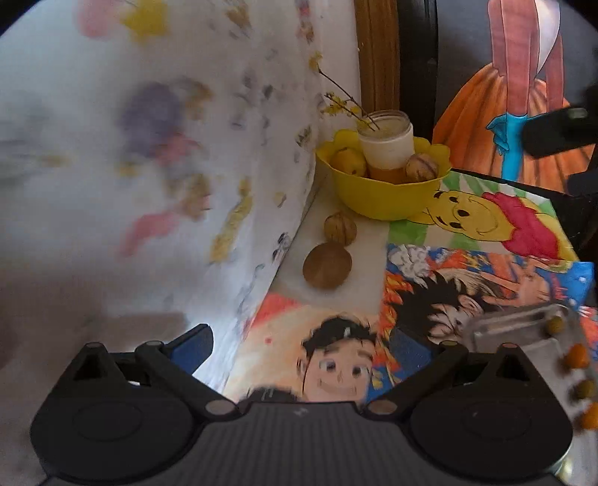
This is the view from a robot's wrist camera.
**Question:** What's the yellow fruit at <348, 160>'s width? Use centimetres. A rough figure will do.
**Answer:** around 5cm

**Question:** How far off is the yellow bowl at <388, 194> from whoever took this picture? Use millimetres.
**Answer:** around 356mm

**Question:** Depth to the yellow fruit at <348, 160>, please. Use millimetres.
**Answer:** around 389mm

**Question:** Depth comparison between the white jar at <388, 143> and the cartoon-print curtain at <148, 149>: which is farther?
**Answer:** the white jar

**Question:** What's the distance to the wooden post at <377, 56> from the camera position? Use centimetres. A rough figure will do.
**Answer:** around 38cm

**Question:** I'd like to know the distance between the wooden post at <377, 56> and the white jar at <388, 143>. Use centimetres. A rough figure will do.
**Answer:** around 21cm

